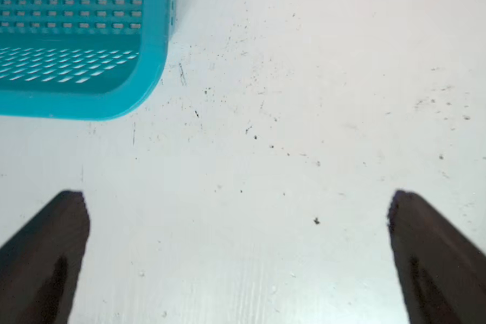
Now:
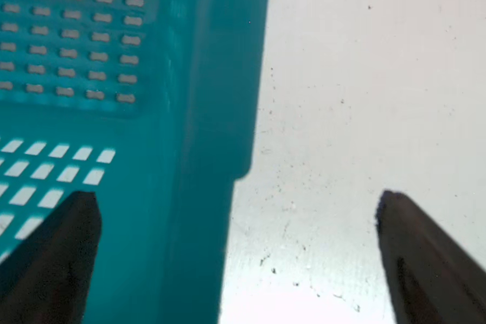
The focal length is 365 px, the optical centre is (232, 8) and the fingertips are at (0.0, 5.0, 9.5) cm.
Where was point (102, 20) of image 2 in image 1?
out of view
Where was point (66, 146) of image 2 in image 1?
[116, 51]
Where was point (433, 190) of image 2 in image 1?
[365, 72]
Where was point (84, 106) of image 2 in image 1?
[128, 33]
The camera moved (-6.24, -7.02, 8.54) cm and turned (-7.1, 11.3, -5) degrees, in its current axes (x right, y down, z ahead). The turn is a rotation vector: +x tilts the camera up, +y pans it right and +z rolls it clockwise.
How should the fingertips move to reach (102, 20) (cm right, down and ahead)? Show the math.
Same point in image 1: out of view, so can't triangulate
Depth: about 17.8 cm
Right of the camera = (x - centre x) * depth / focal length = (102 - 232) * 17.8 / 365 = -6.3 cm
Down from the camera = (y - centre y) * depth / focal length = (20 - 8) * 17.8 / 365 = 0.6 cm
Offset = (right, down, depth) - fingertips = (-6.3, 0.6, 17.8) - (0.0, 5.0, 9.5) = (-6.3, -4.4, 8.3) cm
Would closing now pinch that exact spot? no
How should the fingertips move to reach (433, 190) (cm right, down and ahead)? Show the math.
Same point in image 1: (365, 72)
Lens distortion: small
With the camera's turn undone = (365, 72) rotated by (7.1, -11.3, 5) degrees = (283, 32)
Shift in y = 32 - 190 = -158 px
Pixels from centre = 32 - 8 = 24 px
Depth = (focal length * move down - pixels from centre * move ahead) / shift = (365 * (-7.02) - 24 * 8.54) / (-158) = (-2562.3 - 204.96) / (-158) = -2767.26 / (-158) = 17.5 cm
Right of the camera: about 9.6 cm
Down from the camera: about 8.2 cm
Offset = (right, down, depth) - fingertips = (9.6, 8.2, 17.5) - (0.0, 5.0, 9.5) = (9.6, 3.2, 8.0) cm
Would closing now pinch that exact spot? no
